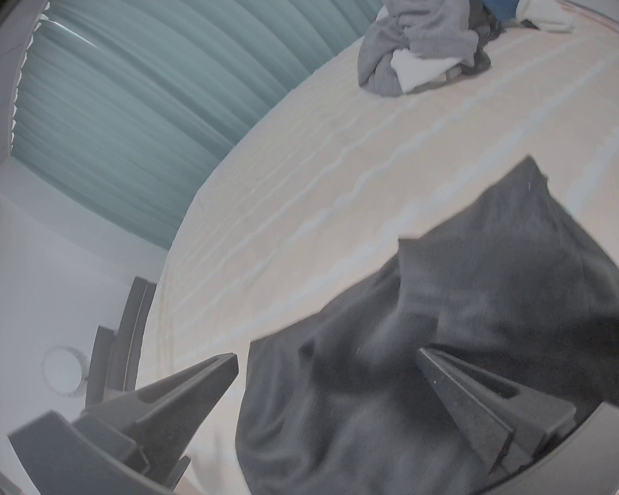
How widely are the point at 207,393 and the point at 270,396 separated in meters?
0.10

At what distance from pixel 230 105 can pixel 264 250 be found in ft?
4.76

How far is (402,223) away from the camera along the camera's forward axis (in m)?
0.16

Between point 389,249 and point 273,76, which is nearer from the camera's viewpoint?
point 389,249

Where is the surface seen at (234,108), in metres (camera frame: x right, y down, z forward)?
(-0.548, -0.991, 1.212)

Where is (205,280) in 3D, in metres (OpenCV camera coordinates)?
(-0.224, 0.070, 0.398)

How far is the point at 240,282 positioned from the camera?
0.29 m

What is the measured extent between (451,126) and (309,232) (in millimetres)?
197

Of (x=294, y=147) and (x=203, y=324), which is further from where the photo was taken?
(x=294, y=147)

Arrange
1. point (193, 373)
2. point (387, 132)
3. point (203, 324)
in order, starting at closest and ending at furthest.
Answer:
point (193, 373)
point (387, 132)
point (203, 324)

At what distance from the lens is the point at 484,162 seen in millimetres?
123

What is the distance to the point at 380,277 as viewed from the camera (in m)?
0.14

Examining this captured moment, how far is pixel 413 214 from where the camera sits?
0.498ft

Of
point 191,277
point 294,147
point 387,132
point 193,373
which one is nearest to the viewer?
point 193,373

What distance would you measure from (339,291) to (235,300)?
178 mm

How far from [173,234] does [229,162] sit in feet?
5.19

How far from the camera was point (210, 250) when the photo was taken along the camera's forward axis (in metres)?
0.46

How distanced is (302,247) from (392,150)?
0.15 metres

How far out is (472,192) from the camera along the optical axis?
123 millimetres

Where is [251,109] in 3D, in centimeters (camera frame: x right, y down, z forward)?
(-42.7, -98.8, 124.2)

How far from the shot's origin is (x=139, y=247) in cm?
192.4

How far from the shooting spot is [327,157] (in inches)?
11.34

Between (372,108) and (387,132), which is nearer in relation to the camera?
(387,132)
